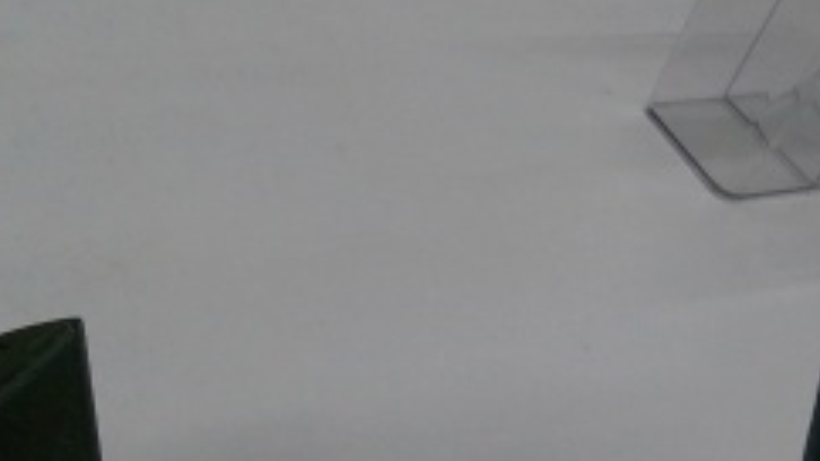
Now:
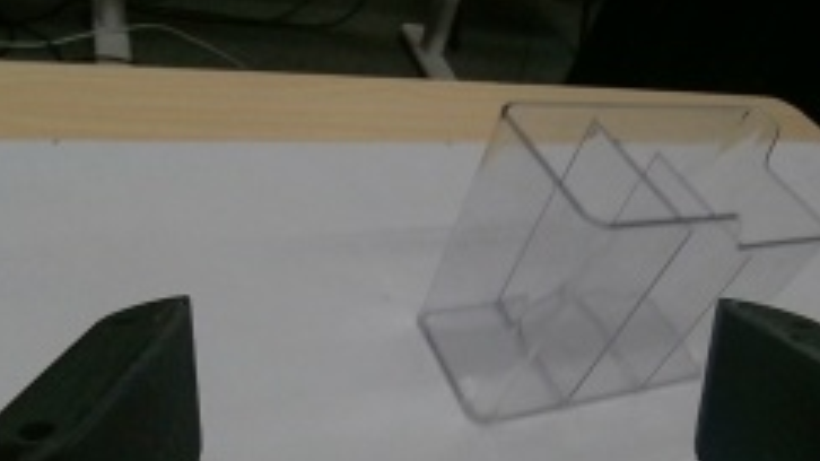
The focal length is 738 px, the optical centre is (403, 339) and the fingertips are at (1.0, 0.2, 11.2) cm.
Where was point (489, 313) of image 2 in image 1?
[720, 107]
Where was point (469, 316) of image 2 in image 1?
[700, 109]
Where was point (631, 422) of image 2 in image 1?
out of view
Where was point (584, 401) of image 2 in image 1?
out of view
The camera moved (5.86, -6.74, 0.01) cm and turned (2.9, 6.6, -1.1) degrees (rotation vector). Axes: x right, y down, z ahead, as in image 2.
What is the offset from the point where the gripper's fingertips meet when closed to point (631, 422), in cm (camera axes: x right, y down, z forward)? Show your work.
Same point in image 1: out of view, so can't triangulate
Estimated depth ≈ 30.6 cm
Right of the camera = (x - centre x) · depth / focal length = (631 - 403) · 30.6 / 738 = 9.5 cm
Down from the camera = (y - centre y) · depth / focal length = (422 - 339) · 30.6 / 738 = 3.4 cm
From the fingertips = (right, down, depth) - fingertips = (9.5, 3.4, 30.6) - (1.0, 0.2, 11.2) = (8.5, 3.2, 19.4) cm
Is that point where the fingertips would close? no
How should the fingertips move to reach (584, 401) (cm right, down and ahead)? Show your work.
Same point in image 1: out of view, so can't triangulate
Estimated depth ≈ 30.4 cm
Right of the camera = (x - centre x) · depth / focal length = (584 - 403) · 30.4 / 738 = 7.5 cm
Down from the camera = (y - centre y) · depth / focal length = (401 - 339) · 30.4 / 738 = 2.6 cm
From the fingertips = (right, down, depth) - fingertips = (7.5, 2.6, 30.4) - (1.0, 0.2, 11.2) = (6.5, 2.4, 19.2) cm
Is that point where the fingertips would close? no
